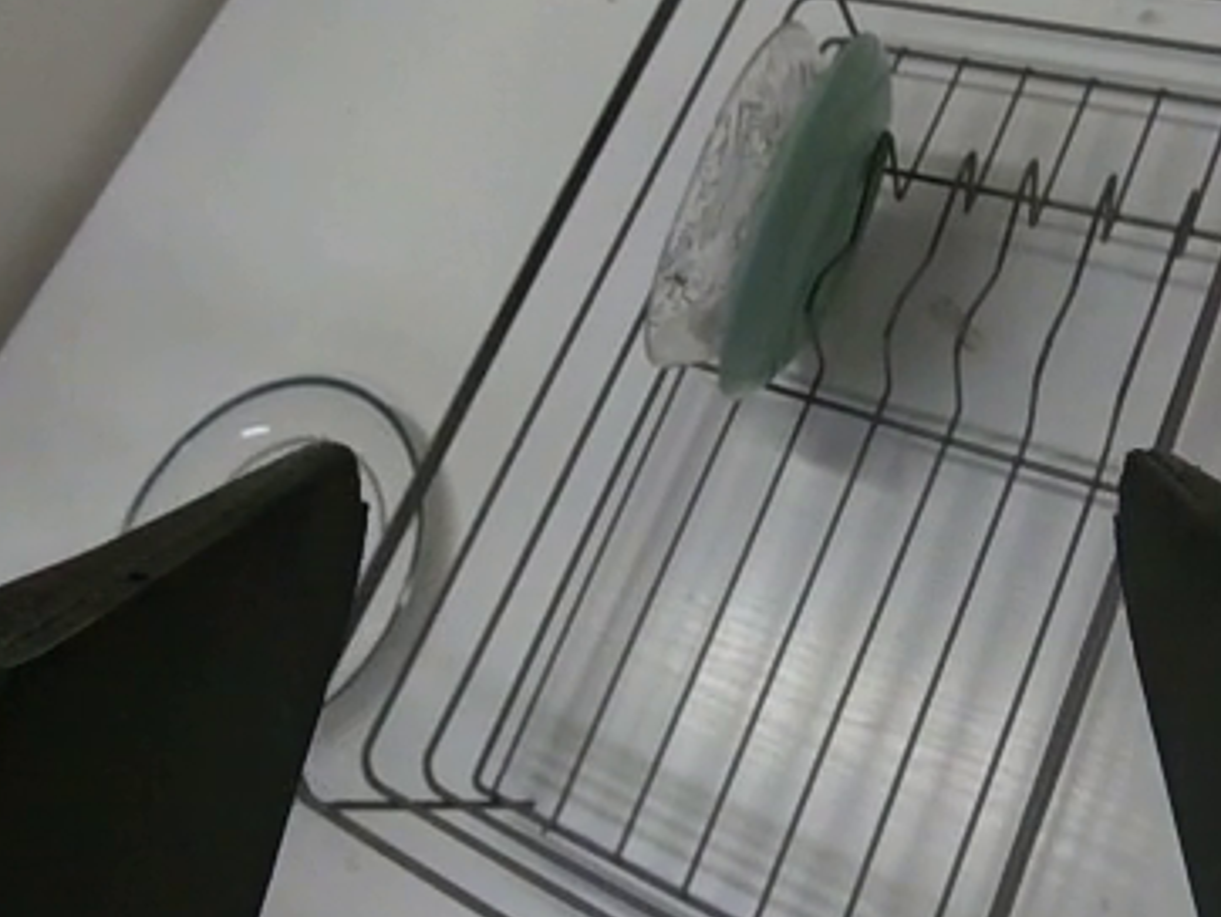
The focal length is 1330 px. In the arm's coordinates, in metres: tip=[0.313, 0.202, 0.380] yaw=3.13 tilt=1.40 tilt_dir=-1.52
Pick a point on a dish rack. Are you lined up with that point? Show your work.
Dish rack: at (730, 706)
Spot straight below the gripper: (1157, 863)
Gap right in the picture ~ -0.156 m
Gap up in the picture ~ 0.063 m
Picture right, in the arm's axes = (cos(yaw), sin(yaw)) = (cos(3.13), sin(3.13)) = (-1.000, 0.012)
Picture up, in the arm's axes = (-sin(yaw), cos(yaw)) = (-0.012, -1.000)
Move = gap right * picture right + gap up * picture up = -0.156 * (-1.000, 0.012) + 0.063 * (-0.012, -1.000) = (0.155, -0.065) m
New position = tip + move = (0.313, 0.202) + (0.155, -0.065) = (0.468, 0.137) m
Distance to move = sqrt(0.155**2 + (-0.065)**2) = 0.168 m
Lined up (within 0.02 m)? 0.168 >= 0.02, so no
